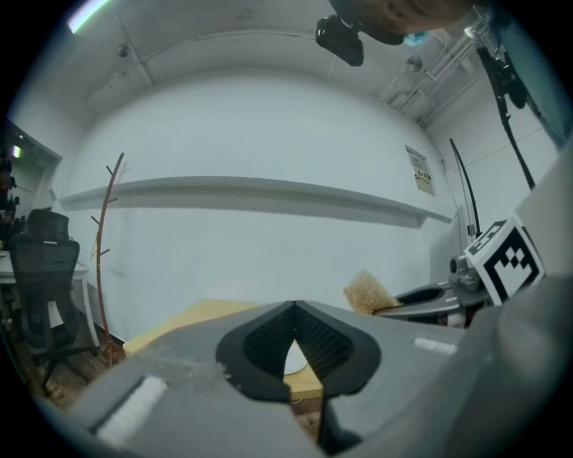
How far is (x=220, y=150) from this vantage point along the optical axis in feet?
2.345

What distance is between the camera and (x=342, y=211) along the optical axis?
0.889m

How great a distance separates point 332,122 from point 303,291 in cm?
119.2

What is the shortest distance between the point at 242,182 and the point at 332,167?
1.837 feet

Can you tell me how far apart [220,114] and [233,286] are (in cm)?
121.1

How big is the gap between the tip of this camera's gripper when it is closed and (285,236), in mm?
731

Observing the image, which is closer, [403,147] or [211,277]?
[211,277]

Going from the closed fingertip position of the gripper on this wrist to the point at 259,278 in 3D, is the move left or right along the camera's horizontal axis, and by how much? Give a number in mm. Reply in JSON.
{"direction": "left", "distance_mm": 187}

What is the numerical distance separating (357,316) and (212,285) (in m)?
0.912

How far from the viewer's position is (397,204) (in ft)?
2.694

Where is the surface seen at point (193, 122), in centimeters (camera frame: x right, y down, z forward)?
(-71.3, -82.5, 72.8)

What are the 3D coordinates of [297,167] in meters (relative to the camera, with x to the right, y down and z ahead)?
(0.053, -0.368, 0.738)

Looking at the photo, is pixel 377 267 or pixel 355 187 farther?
pixel 377 267

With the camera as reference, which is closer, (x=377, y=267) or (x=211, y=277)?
(x=211, y=277)

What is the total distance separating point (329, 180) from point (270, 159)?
0.366 meters

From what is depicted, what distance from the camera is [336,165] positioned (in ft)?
2.509

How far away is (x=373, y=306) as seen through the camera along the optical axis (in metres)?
0.143

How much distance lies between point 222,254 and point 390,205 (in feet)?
4.010

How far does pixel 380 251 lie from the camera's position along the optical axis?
2.890 feet

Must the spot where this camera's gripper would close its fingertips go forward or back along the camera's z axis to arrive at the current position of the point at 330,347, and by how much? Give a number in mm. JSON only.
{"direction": "back", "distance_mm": 49}

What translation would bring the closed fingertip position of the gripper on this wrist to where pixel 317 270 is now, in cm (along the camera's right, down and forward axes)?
(17.5, 19.7, 71.9)

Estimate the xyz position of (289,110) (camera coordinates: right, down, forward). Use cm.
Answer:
(0.8, -87.9, 78.9)

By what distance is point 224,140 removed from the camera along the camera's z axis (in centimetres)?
72.5

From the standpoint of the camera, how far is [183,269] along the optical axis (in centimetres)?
75.1

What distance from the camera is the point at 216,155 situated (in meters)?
0.710
